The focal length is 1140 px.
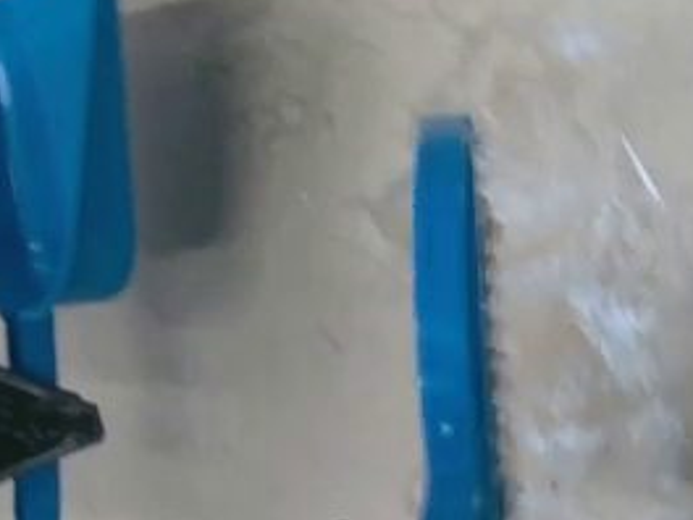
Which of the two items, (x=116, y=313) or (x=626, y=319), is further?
(x=116, y=313)

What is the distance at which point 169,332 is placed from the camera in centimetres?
42.2

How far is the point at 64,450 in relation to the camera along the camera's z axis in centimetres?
36.7

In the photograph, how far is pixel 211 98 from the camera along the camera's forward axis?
0.405 meters

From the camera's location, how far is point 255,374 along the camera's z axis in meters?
0.384

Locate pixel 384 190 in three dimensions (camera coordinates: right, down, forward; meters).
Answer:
(0.012, -0.020, 0.339)

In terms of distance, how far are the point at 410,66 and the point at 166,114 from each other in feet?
0.403

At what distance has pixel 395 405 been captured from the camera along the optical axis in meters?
0.334

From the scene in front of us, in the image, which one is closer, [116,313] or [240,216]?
[240,216]

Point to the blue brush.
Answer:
[447,345]

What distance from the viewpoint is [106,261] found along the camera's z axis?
34.8cm

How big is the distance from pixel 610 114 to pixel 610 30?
0.066 feet

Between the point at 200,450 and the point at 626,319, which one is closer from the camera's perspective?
the point at 626,319

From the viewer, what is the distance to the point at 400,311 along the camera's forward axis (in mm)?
334

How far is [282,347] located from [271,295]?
0.018m

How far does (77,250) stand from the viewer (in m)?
0.339

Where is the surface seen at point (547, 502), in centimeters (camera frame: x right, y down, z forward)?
(5.3, 6.4, 29.2)

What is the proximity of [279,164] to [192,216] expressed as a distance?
0.164 ft
